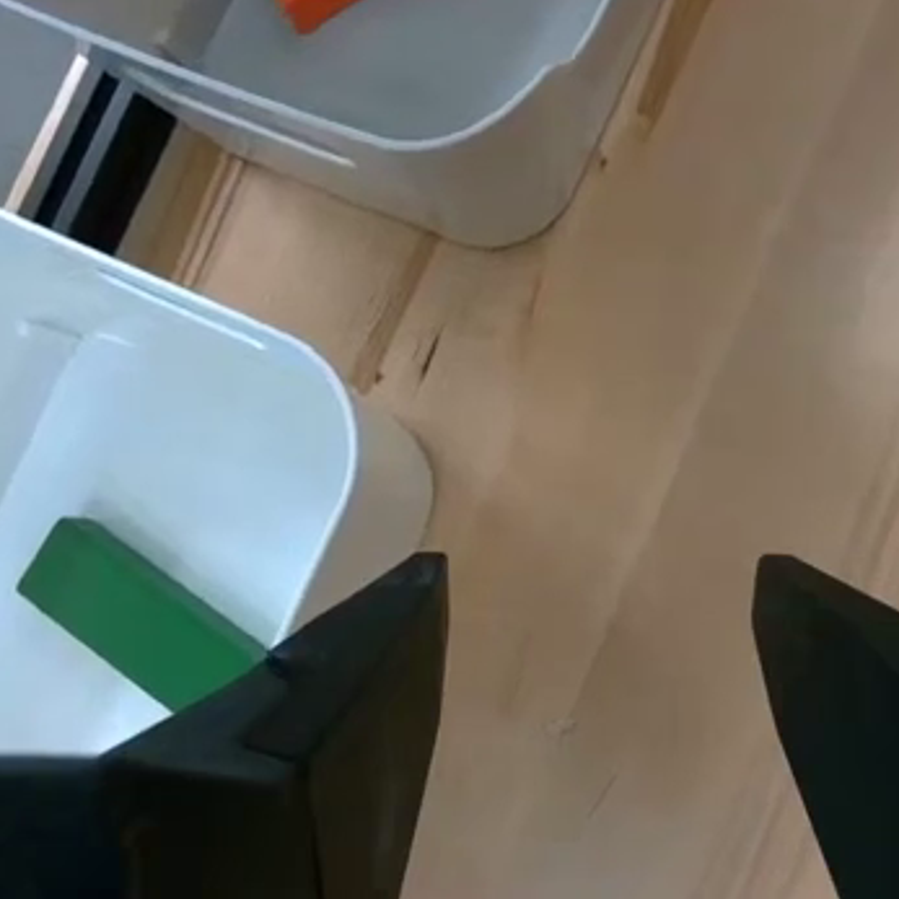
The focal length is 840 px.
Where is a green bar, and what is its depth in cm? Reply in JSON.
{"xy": [130, 612], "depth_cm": 22.6}
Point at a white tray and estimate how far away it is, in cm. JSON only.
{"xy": [42, 444], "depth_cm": 24.8}
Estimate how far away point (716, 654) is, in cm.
20.9
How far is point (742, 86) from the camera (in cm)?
22.7
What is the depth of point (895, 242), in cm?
21.4
